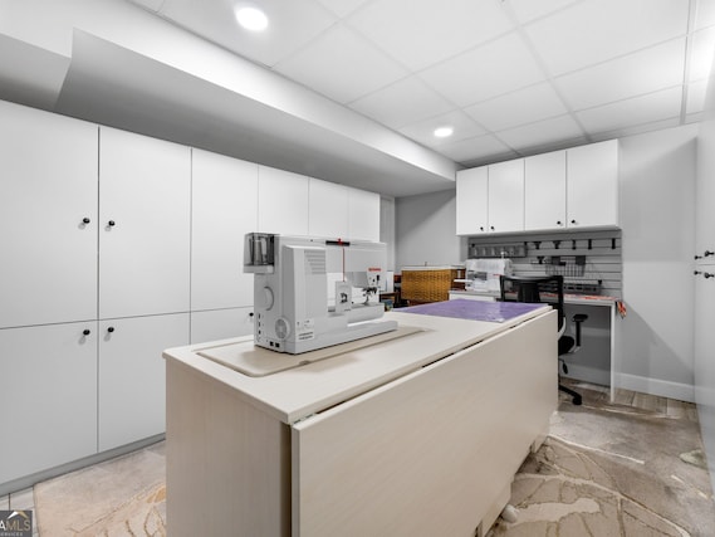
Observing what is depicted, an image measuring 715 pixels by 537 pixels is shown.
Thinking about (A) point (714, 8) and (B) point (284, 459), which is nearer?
(B) point (284, 459)

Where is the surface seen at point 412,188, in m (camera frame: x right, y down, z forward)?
(0.75, -1.09, 4.63)

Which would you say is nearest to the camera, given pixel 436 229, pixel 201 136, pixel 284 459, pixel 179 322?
pixel 284 459

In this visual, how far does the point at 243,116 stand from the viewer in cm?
247

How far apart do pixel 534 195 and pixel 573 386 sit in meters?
1.99

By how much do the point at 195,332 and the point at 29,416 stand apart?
95 centimetres

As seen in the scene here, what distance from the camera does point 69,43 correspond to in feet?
5.16

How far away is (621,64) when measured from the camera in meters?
2.23

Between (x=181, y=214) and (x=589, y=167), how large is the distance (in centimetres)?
363

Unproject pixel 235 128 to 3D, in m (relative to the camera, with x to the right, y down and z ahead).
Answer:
(-0.97, -1.11, 2.69)

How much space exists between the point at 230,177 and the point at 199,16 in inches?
42.9

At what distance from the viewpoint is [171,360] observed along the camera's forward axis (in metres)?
1.12

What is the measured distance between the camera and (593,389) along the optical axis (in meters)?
3.40

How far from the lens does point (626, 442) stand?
92.2 inches

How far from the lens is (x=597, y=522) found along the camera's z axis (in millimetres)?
1602

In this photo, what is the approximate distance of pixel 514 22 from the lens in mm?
1876

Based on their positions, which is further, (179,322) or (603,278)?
(603,278)

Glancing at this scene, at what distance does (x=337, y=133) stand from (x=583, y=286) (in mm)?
2944

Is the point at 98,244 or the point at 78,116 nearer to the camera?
the point at 98,244

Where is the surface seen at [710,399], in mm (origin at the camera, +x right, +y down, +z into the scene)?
(1922, 711, 1874)

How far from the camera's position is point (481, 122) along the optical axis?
310cm

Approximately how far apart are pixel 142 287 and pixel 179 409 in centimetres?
145

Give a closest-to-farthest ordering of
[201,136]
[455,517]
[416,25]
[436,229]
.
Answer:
1. [455,517]
2. [416,25]
3. [201,136]
4. [436,229]
